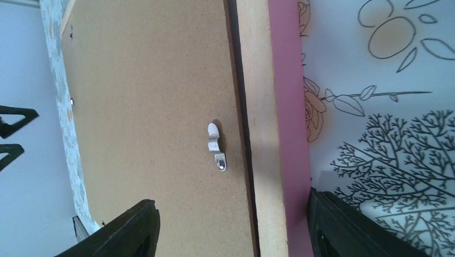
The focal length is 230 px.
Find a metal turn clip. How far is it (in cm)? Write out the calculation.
Location: (213, 133)
Opposite edges: (209, 124), (221, 171)
Size in pixels = √((221 − 209)² + (171 − 124)²) = 49 px
Physical size ≈ 2.9 cm
Distance = focal length × physical size ÷ size in pixels = 230 × 2.9 ÷ 49 = 13.6 cm
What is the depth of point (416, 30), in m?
0.067
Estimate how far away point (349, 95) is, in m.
0.083
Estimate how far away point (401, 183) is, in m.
0.075
